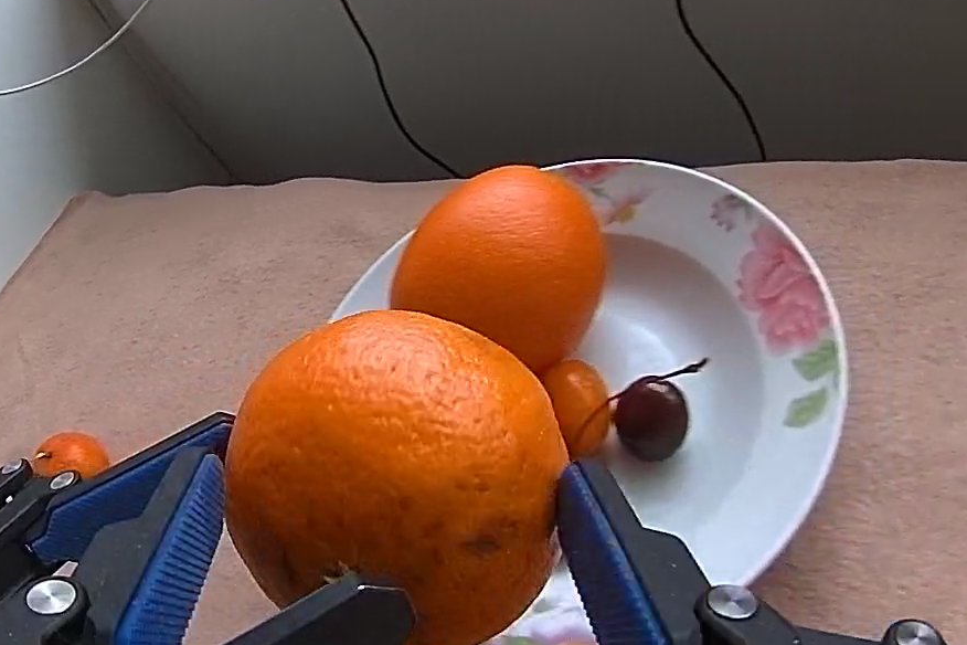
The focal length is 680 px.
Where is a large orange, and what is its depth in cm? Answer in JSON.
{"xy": [399, 450], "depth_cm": 11.0}
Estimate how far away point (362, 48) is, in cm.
45.7
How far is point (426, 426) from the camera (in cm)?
11.1
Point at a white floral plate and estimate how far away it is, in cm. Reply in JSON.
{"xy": [711, 275], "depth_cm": 20.5}
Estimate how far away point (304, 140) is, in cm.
58.5
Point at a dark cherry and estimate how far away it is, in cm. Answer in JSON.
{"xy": [650, 420], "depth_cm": 18.4}
